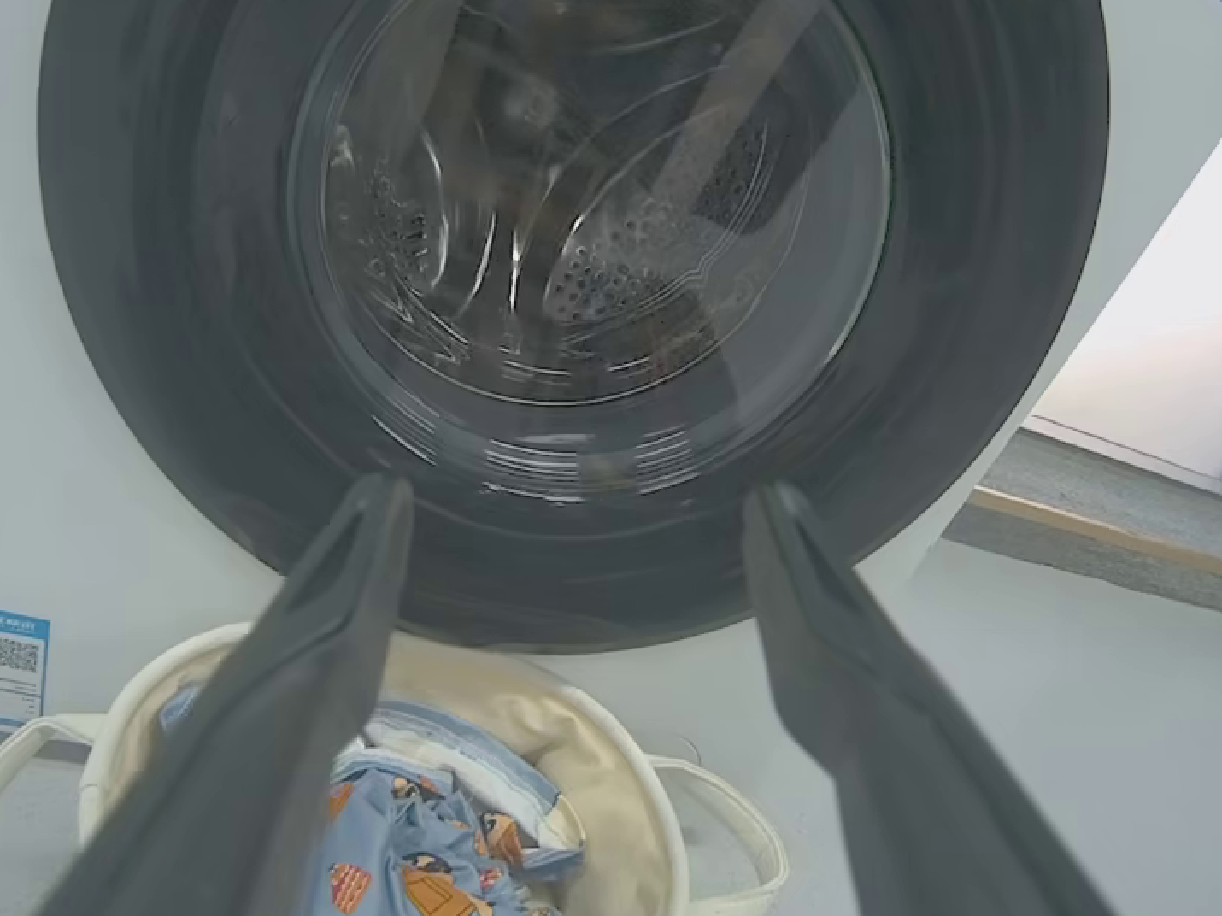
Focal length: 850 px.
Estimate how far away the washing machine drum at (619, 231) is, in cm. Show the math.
True size ≈ 48.1 cm
Opposite edges: (48, 231), (1089, 231)
Apparent size = 1089 - 48 = 1041 px
Depth = focal length * true size / apparent size = 850 * 48.1 / 1041 = 39.3 cm
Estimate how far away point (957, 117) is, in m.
0.392
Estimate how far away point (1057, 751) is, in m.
1.060
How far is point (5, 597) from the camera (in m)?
0.498
